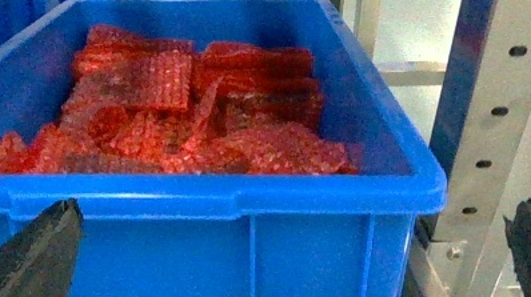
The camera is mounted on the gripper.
How far into the scene is the large blue bin seen at (x=214, y=279), counting from the camera (mm)?
Answer: It's 311 mm away.
How far is the large blue bin seen at (x=214, y=279) laterally from where the fingertips are (mm)?
Answer: That's 28 mm to the left.
